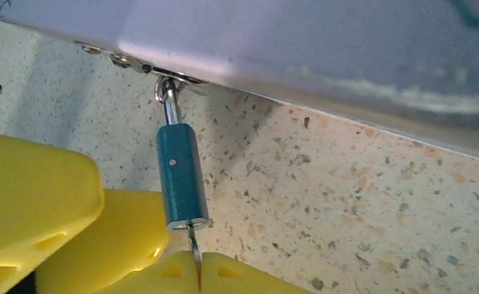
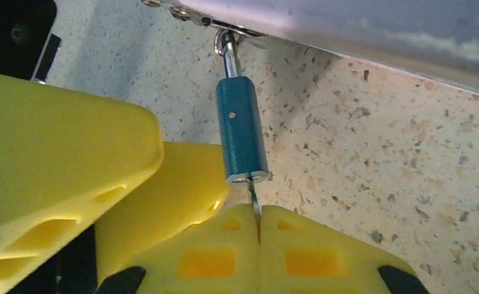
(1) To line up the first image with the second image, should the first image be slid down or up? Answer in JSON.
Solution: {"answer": "up"}
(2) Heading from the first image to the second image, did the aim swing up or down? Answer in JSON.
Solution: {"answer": "down"}
